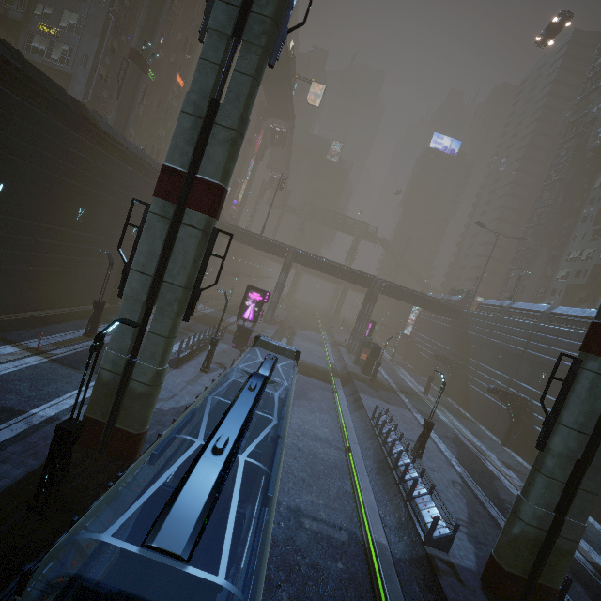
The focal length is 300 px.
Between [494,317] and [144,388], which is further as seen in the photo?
[494,317]

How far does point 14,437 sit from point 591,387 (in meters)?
19.2

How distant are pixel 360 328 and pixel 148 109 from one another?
138ft

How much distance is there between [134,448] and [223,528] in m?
7.51

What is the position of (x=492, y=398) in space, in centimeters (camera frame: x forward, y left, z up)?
(3195, -2042, -1043)

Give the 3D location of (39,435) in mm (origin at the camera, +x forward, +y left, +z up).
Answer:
(10500, 9105, -4709)

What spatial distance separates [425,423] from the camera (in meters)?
19.0

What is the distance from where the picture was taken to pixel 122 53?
33.4 meters

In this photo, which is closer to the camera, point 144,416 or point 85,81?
point 144,416

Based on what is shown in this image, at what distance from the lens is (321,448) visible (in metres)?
18.3

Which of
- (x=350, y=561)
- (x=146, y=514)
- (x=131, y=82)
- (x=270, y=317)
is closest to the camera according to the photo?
(x=146, y=514)

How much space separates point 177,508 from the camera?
3721mm

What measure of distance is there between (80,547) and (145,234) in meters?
8.49

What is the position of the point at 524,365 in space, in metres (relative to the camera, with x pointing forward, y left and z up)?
(29.52, -22.00, -6.41)

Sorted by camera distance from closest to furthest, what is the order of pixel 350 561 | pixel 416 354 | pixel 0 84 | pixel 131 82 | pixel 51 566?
1. pixel 51 566
2. pixel 350 561
3. pixel 0 84
4. pixel 131 82
5. pixel 416 354

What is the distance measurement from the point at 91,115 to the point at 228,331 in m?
21.5

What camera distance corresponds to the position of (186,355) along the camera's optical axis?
20.6 m

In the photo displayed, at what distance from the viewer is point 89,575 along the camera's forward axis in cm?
527

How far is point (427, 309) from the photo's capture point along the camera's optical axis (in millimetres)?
44312

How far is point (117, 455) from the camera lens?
34.5ft

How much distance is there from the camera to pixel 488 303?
3928 cm

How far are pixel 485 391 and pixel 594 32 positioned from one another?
90.9m

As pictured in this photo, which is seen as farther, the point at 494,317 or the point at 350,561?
the point at 494,317
